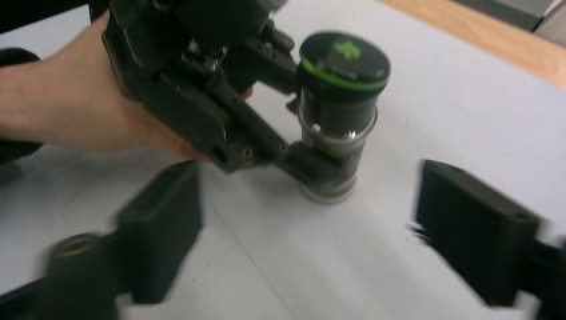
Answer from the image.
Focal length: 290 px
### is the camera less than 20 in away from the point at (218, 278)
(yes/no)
yes

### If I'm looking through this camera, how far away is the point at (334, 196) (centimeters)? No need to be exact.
About 20 cm.

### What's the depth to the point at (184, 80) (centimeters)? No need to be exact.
12 cm, roughly.

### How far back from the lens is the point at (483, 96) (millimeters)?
It's 253 mm away.

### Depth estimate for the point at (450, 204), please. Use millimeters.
Around 78 mm.

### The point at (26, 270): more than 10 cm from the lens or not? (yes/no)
yes

